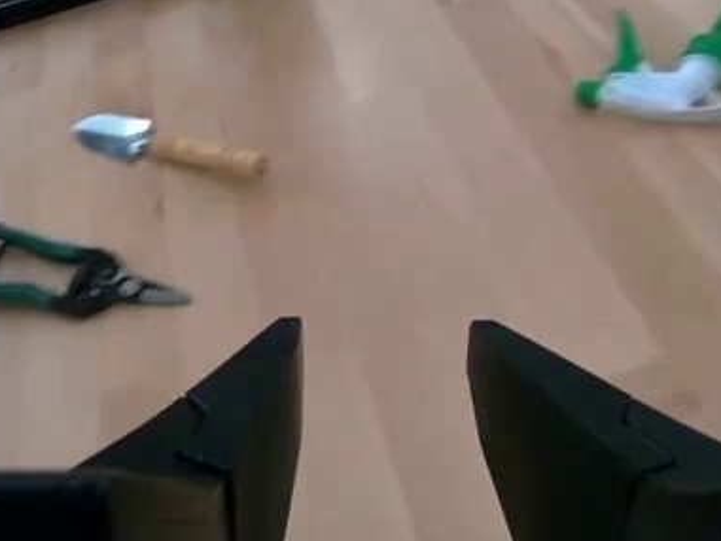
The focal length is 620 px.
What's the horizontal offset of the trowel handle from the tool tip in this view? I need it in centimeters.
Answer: left by 10.5 centimetres
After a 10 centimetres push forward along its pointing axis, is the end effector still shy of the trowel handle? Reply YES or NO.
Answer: YES
